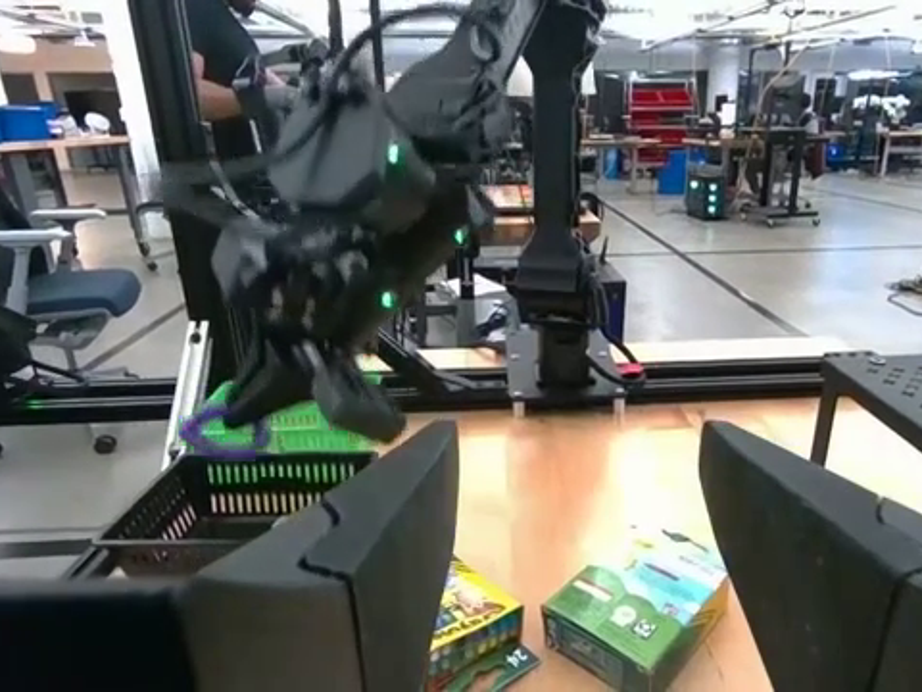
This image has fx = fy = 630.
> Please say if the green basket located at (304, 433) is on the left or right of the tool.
Left
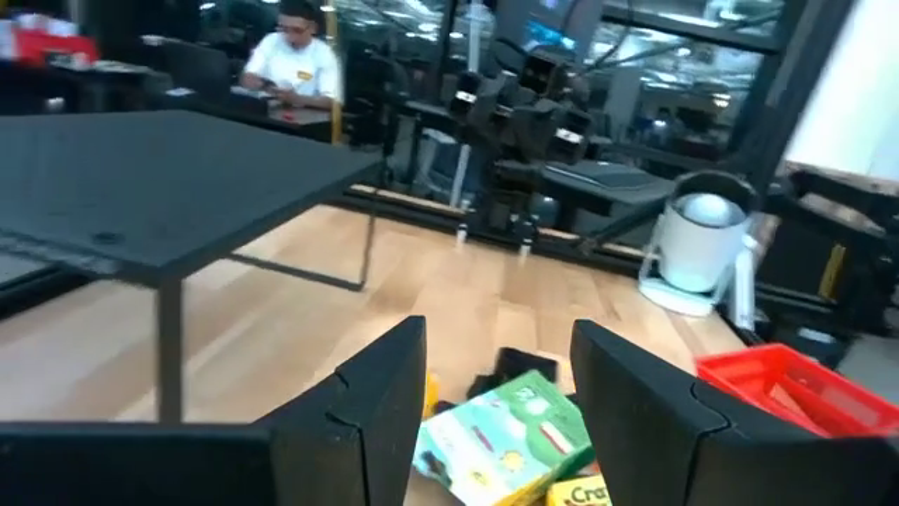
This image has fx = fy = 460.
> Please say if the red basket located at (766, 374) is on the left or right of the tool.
Right
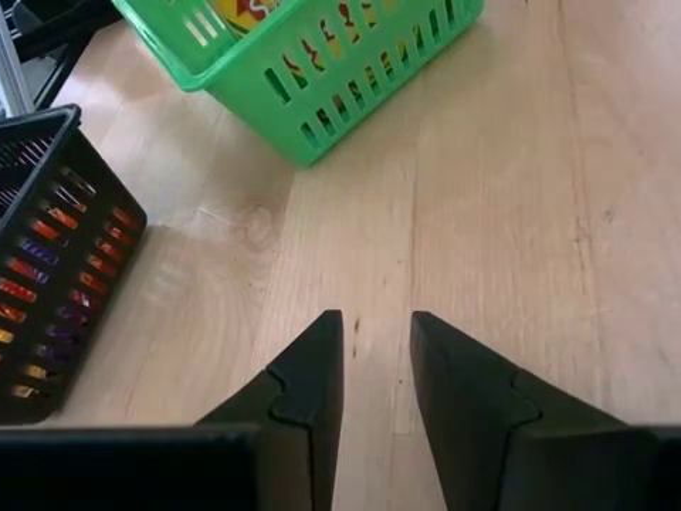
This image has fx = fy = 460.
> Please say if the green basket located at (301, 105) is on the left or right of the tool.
Left
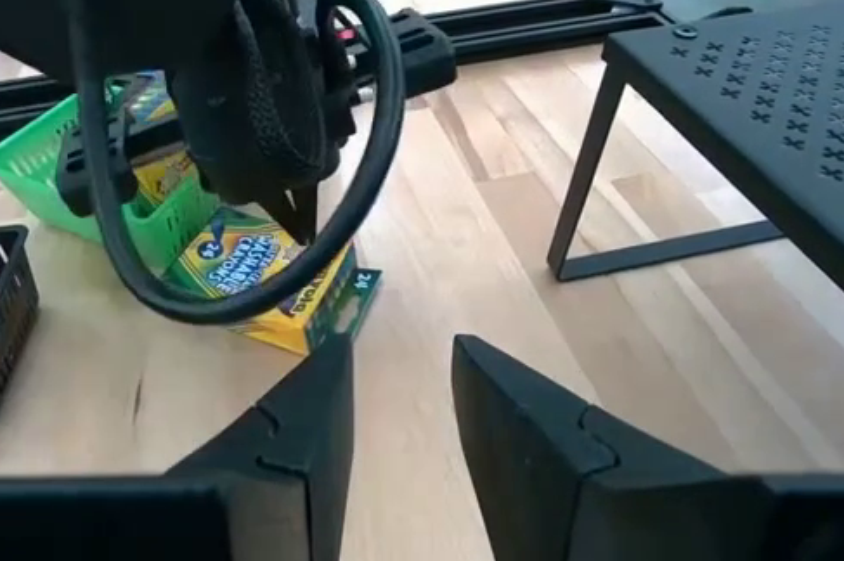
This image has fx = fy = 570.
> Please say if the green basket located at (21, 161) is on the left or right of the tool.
Left
